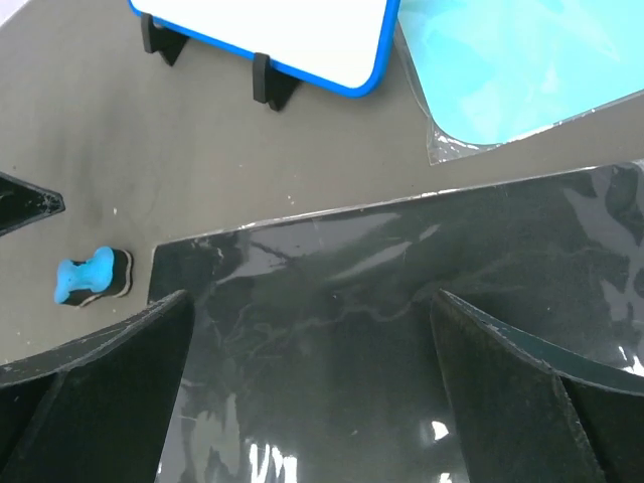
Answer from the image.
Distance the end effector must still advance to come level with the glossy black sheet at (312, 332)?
About 2.8 cm, forward only.
